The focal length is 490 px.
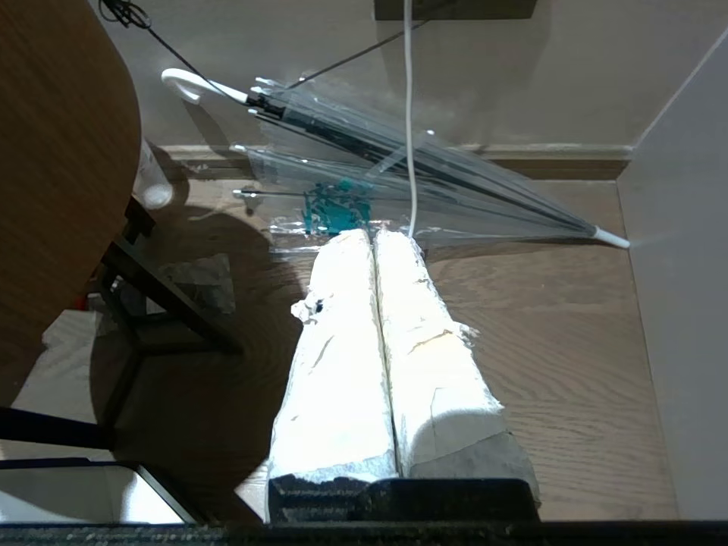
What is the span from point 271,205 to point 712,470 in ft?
2.273

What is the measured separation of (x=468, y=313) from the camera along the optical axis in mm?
766

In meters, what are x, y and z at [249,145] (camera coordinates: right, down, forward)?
(-0.189, -0.206, 0.786)

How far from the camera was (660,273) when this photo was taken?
0.707 metres

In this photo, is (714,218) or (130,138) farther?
(714,218)

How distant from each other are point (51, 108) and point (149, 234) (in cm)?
59.8

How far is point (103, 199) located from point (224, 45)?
1.255ft

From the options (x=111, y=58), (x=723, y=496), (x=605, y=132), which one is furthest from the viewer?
(x=605, y=132)

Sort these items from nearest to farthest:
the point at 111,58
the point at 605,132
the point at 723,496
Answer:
1. the point at 111,58
2. the point at 723,496
3. the point at 605,132

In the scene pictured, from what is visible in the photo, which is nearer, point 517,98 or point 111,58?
point 111,58

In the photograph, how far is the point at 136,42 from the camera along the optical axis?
59.1cm

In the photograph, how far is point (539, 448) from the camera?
693mm

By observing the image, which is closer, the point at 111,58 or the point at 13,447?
the point at 111,58

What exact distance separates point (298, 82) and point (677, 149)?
0.515 metres

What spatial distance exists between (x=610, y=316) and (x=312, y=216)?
0.474 meters

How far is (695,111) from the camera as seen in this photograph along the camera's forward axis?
0.638 m

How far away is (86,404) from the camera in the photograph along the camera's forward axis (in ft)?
2.329

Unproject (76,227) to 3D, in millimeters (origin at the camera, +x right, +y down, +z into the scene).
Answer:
(-177, -28, 286)

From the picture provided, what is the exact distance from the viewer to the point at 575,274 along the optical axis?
2.567ft

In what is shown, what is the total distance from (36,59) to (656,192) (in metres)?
0.759

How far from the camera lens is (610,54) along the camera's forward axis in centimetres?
61.8

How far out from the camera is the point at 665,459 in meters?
0.688

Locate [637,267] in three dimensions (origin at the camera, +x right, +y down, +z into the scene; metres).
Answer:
(0.416, -0.008, 0.774)
